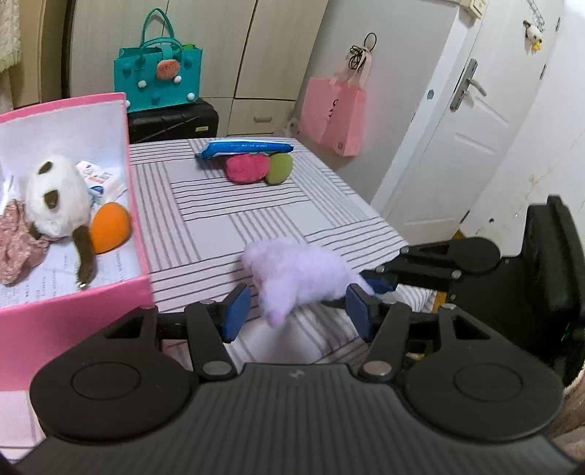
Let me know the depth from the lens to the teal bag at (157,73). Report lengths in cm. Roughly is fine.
67
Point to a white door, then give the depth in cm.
(457,139), 96 centimeters
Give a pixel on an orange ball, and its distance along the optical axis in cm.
(110,227), 21 centimeters
